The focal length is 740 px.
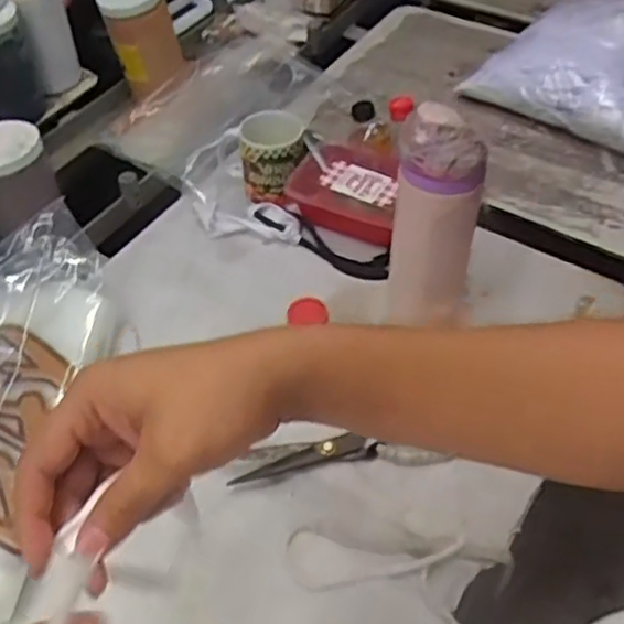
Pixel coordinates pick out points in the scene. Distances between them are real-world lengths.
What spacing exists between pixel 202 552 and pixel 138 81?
0.706 meters

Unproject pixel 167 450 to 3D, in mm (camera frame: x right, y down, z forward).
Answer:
(-61, 58, 309)

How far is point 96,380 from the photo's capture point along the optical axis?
32.0 cm

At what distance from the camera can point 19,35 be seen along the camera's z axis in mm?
993

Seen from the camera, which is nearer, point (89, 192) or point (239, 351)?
point (239, 351)

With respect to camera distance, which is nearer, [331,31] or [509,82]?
[509,82]

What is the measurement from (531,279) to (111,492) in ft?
2.245

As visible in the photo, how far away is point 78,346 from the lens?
2.497 ft

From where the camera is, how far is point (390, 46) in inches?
47.41

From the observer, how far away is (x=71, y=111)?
1164 mm

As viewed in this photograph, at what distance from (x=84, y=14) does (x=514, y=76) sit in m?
0.686

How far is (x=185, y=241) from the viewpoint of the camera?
0.946 meters

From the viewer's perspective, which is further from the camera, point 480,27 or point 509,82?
point 480,27

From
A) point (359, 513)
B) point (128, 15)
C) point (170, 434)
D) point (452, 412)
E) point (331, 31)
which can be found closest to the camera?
point (170, 434)

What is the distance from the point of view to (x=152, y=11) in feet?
3.368

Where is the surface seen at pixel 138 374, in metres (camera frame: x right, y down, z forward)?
(-0.077, 0.028, 0.323)

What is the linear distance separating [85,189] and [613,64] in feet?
2.464

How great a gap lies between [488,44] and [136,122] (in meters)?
0.599

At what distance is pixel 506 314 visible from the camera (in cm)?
87.2

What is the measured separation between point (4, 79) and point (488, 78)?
70.4cm

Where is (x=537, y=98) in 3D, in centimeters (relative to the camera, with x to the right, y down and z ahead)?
(31.3, -29.9, 105.8)

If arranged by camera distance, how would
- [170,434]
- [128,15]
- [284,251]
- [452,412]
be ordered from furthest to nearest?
[128,15] → [284,251] → [452,412] → [170,434]

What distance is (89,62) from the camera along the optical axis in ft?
3.904
